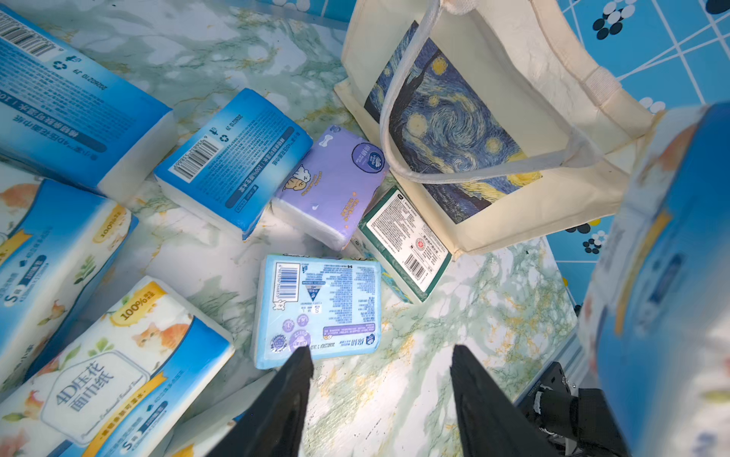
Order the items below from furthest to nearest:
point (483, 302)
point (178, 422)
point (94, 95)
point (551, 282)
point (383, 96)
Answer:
1. point (551, 282)
2. point (483, 302)
3. point (383, 96)
4. point (178, 422)
5. point (94, 95)

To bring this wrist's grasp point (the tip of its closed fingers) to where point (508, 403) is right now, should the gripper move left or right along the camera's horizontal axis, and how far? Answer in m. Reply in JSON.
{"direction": "right", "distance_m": 0.032}

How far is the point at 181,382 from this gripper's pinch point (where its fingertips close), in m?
0.19

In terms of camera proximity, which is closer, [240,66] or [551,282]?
[240,66]

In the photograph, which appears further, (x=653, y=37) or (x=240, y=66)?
(x=653, y=37)

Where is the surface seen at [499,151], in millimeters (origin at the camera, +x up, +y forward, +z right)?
(73, 316, 151)

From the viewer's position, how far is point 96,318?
0.745 feet

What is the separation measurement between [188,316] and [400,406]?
0.29 metres

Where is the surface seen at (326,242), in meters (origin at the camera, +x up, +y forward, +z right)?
(-0.032, 0.317, -0.062)

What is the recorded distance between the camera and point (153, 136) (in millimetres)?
239

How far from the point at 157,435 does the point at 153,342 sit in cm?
5.9

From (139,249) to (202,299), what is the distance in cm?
7.5

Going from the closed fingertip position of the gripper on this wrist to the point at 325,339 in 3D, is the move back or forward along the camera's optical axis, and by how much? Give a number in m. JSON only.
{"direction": "forward", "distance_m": 0.175}

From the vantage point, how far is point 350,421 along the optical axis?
0.32 metres

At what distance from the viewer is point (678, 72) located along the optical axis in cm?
48.9

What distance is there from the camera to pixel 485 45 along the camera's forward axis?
0.24 m

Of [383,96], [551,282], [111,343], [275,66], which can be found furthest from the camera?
[551,282]

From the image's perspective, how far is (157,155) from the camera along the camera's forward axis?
0.869 ft

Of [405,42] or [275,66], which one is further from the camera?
[275,66]

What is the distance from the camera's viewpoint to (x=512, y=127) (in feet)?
0.95

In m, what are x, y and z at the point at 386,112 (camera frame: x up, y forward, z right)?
(0.109, 0.293, 0.011)

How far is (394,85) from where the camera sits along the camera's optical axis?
27.1 cm

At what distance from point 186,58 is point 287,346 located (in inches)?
13.81

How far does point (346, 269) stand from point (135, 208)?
22.5 cm

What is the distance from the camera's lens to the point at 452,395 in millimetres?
76

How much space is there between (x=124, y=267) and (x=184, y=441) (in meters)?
0.16

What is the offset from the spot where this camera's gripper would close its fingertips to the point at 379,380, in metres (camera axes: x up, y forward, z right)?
(-0.161, 0.252, 0.003)
